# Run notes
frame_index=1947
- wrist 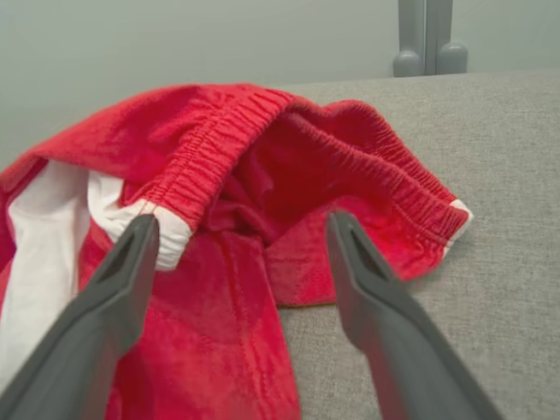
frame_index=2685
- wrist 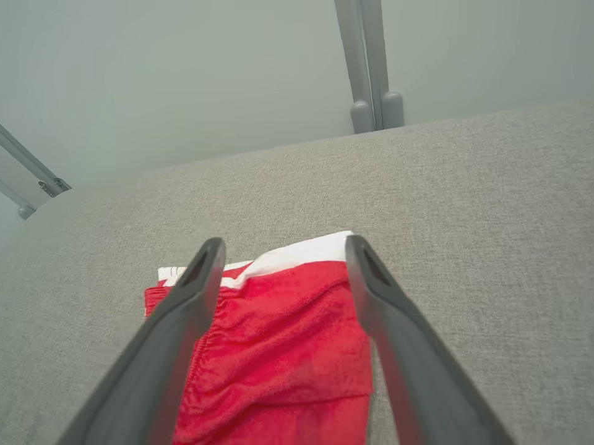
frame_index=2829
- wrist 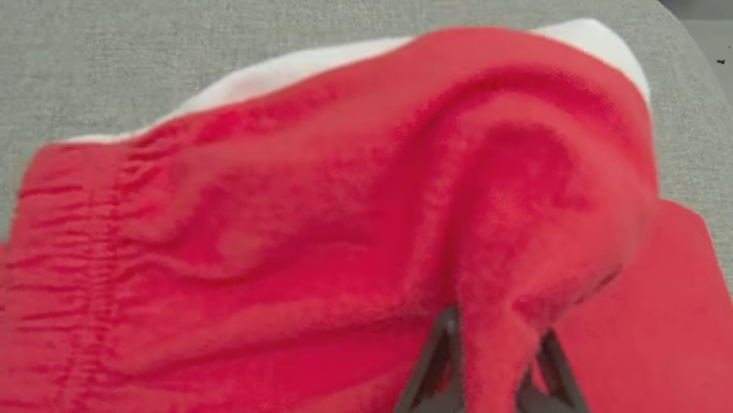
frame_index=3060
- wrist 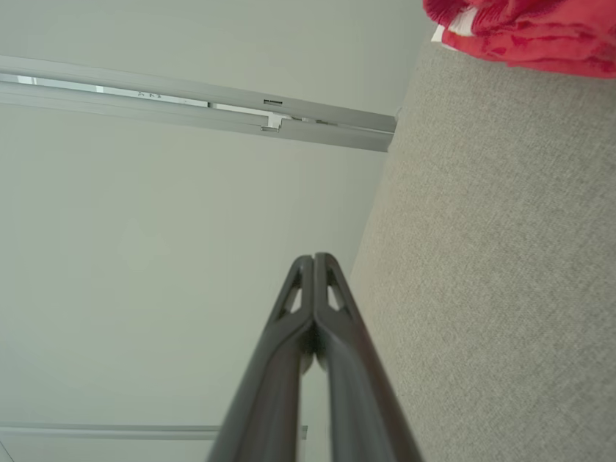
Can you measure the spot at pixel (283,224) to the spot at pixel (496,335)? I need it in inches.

Approximately 23.0in

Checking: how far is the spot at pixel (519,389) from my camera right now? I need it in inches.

Approximately 6.7in

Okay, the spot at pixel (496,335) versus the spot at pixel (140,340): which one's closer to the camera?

The spot at pixel (496,335)

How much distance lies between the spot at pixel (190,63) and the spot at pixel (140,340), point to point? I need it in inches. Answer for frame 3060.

Approximately 25.5in

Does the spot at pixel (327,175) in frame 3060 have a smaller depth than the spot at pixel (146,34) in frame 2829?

Nope

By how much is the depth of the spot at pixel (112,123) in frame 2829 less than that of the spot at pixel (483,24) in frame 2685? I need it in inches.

10.2in

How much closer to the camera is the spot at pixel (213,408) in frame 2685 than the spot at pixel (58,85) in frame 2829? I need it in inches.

3.4in

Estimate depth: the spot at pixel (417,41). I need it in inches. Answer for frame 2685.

Approximately 20.1in

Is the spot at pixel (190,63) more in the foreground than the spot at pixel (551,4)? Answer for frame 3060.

Nope

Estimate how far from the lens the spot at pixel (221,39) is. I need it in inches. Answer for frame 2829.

Approximately 9.6in

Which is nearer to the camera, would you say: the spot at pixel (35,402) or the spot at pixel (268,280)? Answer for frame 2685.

The spot at pixel (268,280)

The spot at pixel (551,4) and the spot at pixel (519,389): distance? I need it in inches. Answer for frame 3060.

Approximately 6.5in

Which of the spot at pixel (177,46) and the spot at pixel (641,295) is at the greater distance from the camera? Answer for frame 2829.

The spot at pixel (177,46)

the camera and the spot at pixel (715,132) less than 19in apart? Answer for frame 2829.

Yep

